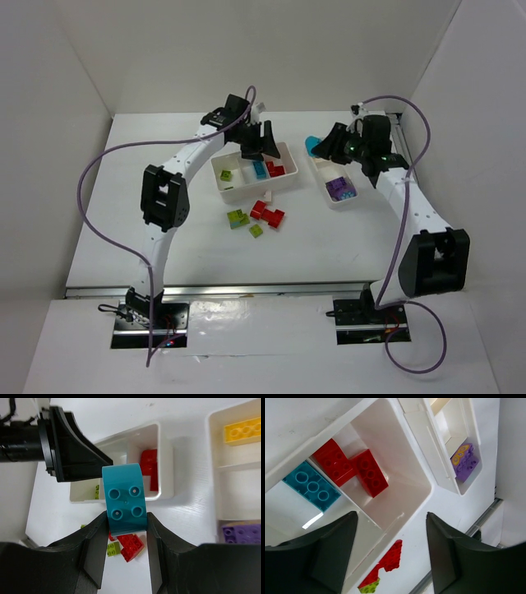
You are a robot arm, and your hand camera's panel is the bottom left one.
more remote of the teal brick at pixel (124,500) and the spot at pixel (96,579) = teal brick at pixel (124,500)
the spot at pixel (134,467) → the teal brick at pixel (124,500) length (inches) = 1.2
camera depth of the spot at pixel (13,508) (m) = 0.726
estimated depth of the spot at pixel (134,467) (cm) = 13.3
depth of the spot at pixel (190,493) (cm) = 32.8
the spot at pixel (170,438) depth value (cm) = 36.5
